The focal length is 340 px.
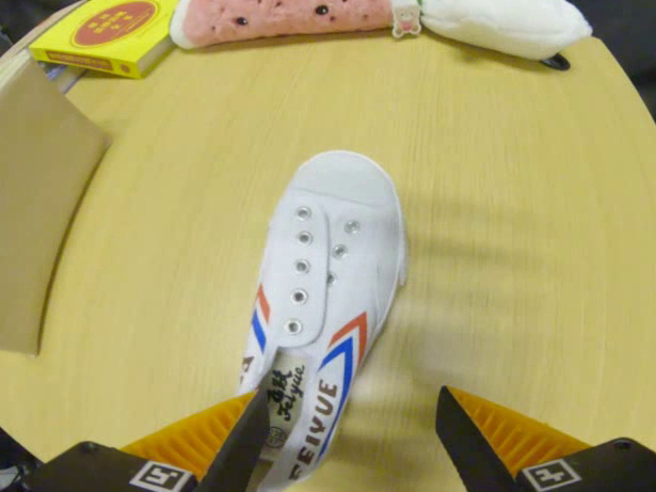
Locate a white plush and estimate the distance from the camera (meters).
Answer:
[505, 12], 0.224 meters

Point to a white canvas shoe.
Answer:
(326, 282)

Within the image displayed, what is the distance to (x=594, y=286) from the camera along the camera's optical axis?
7.40 inches

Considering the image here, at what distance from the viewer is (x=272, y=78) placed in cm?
30.6

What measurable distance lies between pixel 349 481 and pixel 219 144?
0.992 feet

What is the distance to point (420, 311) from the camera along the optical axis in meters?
0.20

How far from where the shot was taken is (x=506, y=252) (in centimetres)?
20.8

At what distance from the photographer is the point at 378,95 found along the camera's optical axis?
0.924ft

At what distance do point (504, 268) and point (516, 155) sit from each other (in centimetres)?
11.7

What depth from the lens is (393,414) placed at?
174 millimetres

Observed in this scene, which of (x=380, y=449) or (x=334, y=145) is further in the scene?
(x=334, y=145)

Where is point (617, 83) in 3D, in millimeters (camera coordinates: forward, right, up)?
(285, 384, 259)

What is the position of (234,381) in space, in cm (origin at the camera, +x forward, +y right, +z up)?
(18.9, -5.9, -9.3)

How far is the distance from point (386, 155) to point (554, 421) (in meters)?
0.25

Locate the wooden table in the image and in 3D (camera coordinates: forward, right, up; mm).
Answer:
[521, 262], at (204, 128, -12)

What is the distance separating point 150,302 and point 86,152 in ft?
0.67

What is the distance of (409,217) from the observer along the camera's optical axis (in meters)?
0.23

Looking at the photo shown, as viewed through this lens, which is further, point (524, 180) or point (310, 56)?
point (310, 56)

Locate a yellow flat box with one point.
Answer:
[107, 33]

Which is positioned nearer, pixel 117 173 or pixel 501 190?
pixel 501 190

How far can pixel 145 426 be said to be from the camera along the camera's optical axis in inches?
7.07
